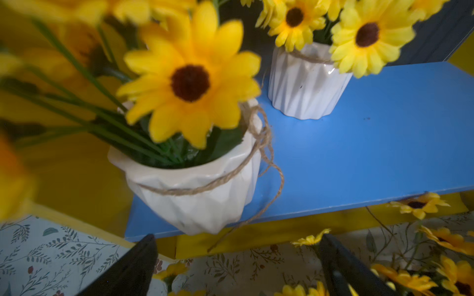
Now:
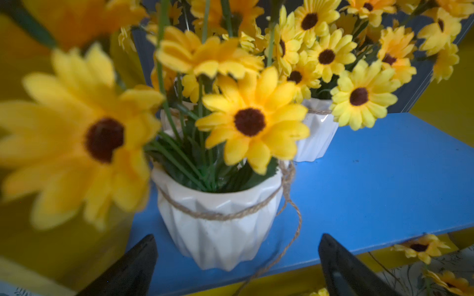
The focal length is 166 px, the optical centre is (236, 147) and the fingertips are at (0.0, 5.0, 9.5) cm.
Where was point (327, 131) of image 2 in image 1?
[336, 84]
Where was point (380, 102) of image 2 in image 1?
[393, 41]
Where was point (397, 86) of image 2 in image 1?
[418, 17]
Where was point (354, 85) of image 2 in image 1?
[362, 20]
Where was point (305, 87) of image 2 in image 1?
[307, 29]
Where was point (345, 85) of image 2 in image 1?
[351, 19]
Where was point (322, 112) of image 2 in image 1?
[331, 60]
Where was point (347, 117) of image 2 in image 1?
[350, 62]
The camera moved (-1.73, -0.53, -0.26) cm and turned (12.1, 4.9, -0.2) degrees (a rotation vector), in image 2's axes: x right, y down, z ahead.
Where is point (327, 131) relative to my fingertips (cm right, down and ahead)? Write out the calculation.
Same point in image 1: (336, 84)
Lens distortion: small
Without the rotation = (336, 84) rotated by (-12.1, -4.9, 0.2) degrees = (313, 124)
Disparity in x = 313 − 327 = -14 px
Pixels from centre = 313 − 236 = 77 px
Depth = (focal length × move right − pixels from centre × move ahead) / disparity = (166 × (-1.73) − 77 × (-0.26)) / (-14) = (-287.18 − (-20.02)) / (-14) = -267.16 / (-14) = 19.1 cm
Right of the camera ≈ 10.4 cm
Down from the camera ≈ -1.7 cm
Offset = (right, down, depth) − fingertips = (10.4, -1.7, 19.1) − (0.0, 5.0, 9.5) = (10.4, -6.7, 9.6) cm
Would the fingertips close on that exact spot? no
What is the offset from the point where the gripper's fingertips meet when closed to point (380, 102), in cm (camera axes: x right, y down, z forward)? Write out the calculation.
Same point in image 1: (393, 41)
Lens distortion: small
Without the rotation = (393, 41) rotated by (-12.1, -4.9, 0.2) degrees = (355, 91)
Disparity in x = 355 − 380 = -25 px
Pixels from centre = 355 − 236 = 119 px
Depth = (focal length × move right − pixels from centre × move ahead) / disparity = (166 × (-1.73) − 119 × (-0.26)) / (-25) = (-287.18 − (-30.94)) / (-25) = -256.24 / (-25) = 10.2 cm
Right of the camera ≈ 8.8 cm
Down from the camera ≈ -2.6 cm
Offset = (right, down, depth) − fingertips = (8.8, -2.6, 10.2) − (0.0, 5.0, 9.5) = (8.8, -7.6, 0.7) cm
Would the fingertips close on that exact spot? no
